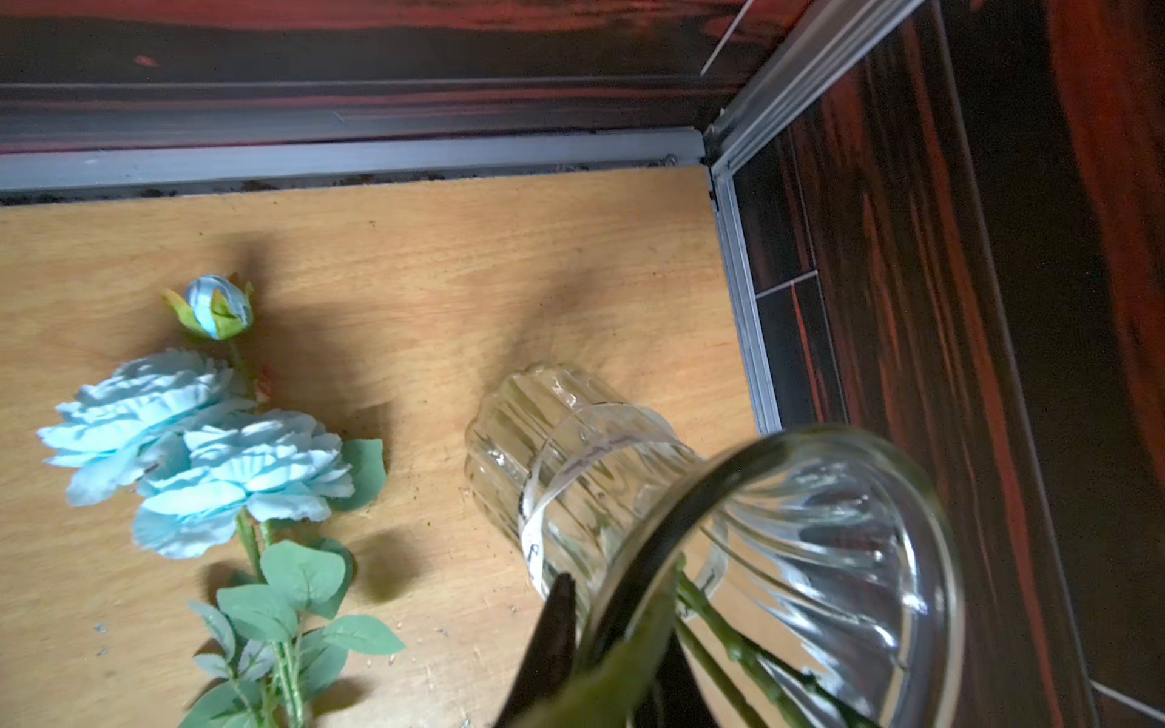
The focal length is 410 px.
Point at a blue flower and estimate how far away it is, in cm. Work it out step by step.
Position in the image: (167, 392)
Edge pixels: (117, 369), (172, 474)
Size in pixels = √((172 - 117)² + (474 - 369)²) = 119 px
True size ≈ 5.1 cm
Depth = focal length · true size / size in pixels = 410 · 5.1 / 119 = 17.6 cm
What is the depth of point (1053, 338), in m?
0.192
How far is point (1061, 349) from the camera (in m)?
0.189
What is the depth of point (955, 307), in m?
0.228
